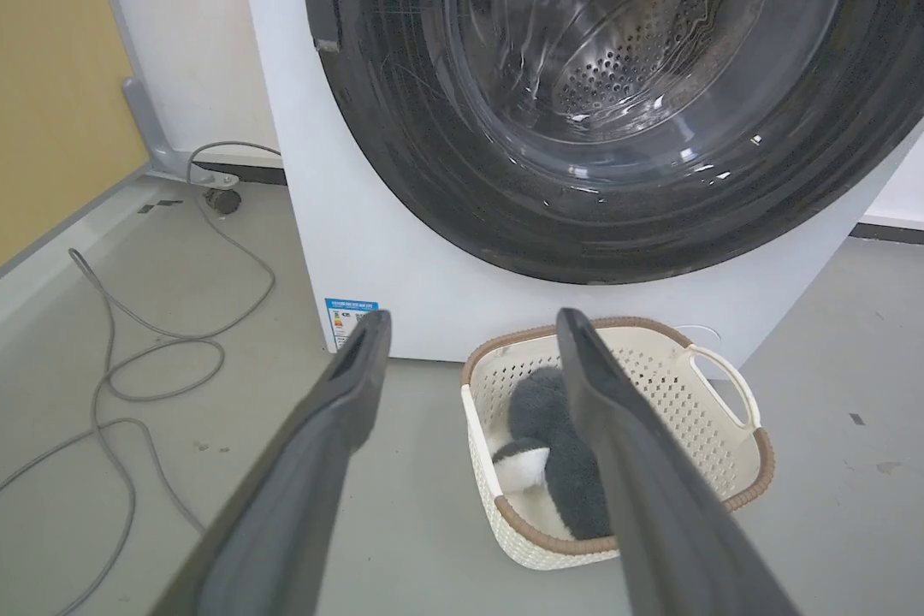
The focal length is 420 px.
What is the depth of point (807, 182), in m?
0.366
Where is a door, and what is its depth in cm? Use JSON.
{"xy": [623, 223], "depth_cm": 41.4}
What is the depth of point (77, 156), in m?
0.722
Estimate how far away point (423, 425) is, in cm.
57.4
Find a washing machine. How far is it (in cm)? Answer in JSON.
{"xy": [348, 239], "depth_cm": 46.8}
